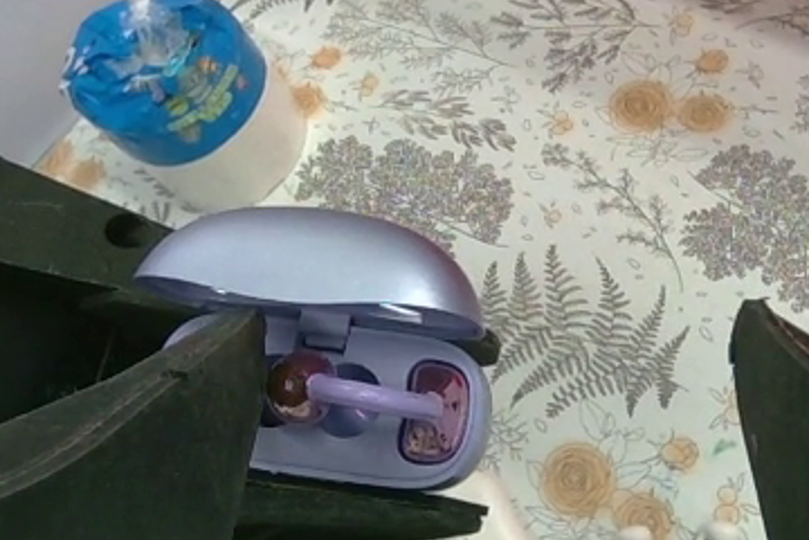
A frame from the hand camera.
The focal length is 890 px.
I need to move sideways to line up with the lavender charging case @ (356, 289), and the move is 24 millimeters to the left.
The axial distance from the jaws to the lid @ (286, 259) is 8 millimeters.
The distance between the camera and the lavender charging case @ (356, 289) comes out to 144 millimeters.
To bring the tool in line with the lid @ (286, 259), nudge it left.
